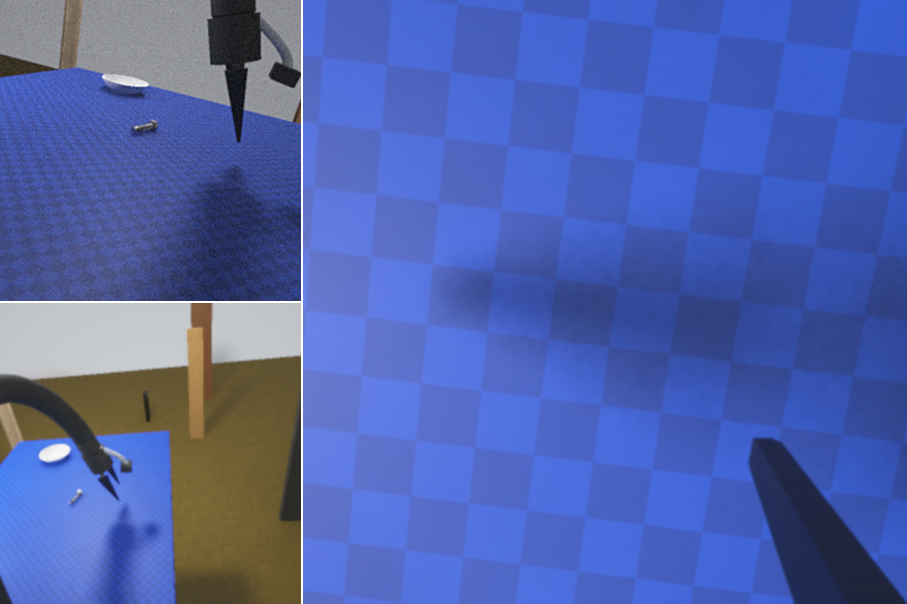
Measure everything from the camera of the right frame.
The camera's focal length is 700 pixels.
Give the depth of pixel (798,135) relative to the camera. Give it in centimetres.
14.5 centimetres.
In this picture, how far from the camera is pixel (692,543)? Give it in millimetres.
157 millimetres.
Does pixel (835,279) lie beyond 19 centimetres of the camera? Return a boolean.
False
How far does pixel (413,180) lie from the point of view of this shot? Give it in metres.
0.140 metres.
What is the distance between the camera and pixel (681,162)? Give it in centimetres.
14.4 centimetres.
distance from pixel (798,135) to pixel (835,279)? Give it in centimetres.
3.0 centimetres.
